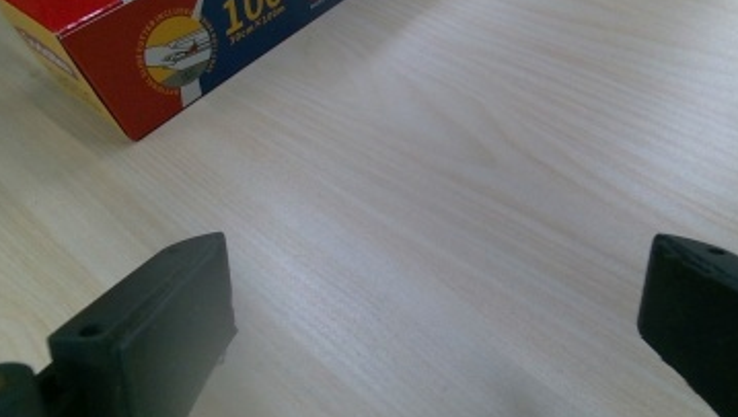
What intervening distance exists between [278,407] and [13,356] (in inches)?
3.43

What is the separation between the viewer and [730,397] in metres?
0.069

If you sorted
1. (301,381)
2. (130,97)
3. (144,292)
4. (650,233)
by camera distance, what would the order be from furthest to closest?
(130,97) → (650,233) → (301,381) → (144,292)

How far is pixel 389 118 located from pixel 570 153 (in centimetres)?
7.9

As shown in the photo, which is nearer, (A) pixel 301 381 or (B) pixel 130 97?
(A) pixel 301 381

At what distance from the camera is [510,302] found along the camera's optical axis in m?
0.149

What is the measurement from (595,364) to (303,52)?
0.188 metres

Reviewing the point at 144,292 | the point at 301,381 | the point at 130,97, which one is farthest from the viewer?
the point at 130,97

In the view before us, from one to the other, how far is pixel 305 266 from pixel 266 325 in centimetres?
2.4

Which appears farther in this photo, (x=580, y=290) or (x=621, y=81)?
(x=621, y=81)

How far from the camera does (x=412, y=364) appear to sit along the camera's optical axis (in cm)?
13.9

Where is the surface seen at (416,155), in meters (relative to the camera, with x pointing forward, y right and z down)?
(0.187, 0.020, -0.022)

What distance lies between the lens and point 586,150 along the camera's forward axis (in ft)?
0.609

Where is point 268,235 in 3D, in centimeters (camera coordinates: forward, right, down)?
(16.8, -3.7, 1.0)

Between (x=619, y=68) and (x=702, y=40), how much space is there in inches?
2.17

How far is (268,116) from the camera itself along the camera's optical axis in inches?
7.98

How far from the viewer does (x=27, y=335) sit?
0.150 m

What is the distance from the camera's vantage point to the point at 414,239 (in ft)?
0.540

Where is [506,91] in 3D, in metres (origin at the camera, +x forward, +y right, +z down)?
(0.207, 0.065, -0.055)

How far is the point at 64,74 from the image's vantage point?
7.41 inches

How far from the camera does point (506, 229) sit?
0.166m

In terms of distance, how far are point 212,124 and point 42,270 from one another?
8.4cm

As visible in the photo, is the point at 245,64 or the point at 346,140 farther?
the point at 245,64
